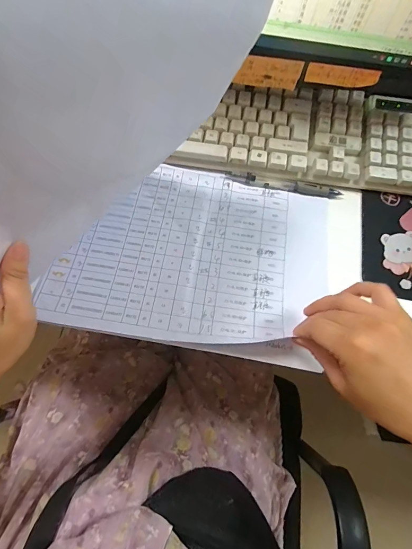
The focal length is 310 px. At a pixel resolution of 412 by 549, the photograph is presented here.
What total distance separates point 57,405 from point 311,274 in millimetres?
386

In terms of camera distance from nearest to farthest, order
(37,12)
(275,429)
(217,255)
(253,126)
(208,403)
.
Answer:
(37,12), (217,255), (253,126), (208,403), (275,429)

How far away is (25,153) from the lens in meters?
0.174

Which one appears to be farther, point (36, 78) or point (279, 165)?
point (279, 165)

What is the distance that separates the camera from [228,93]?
1.268 feet

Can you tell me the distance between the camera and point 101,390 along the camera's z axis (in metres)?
0.465

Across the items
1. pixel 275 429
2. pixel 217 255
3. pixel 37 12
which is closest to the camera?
pixel 37 12

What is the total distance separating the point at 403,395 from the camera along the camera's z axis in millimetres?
210

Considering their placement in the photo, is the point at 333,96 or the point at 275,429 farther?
the point at 275,429

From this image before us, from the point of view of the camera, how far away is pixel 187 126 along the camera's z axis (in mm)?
273

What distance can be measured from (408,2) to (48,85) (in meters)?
0.332

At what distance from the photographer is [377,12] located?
297 mm

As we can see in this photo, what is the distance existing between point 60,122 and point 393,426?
28.5 centimetres

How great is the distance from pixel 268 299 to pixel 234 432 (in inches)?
9.25

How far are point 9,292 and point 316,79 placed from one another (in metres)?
0.372

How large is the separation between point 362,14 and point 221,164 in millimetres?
189

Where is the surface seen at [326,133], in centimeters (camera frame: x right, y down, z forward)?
(14.8, -17.3, 38.6)

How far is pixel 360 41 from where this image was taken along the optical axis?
318mm

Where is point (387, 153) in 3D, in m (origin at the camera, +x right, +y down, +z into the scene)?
(0.217, -0.145, 0.379)

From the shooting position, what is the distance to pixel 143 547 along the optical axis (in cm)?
29.4

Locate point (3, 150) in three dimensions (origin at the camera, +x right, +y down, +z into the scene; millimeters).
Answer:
(-107, -65, 163)

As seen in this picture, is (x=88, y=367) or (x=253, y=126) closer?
(x=253, y=126)

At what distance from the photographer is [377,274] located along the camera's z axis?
0.348 metres
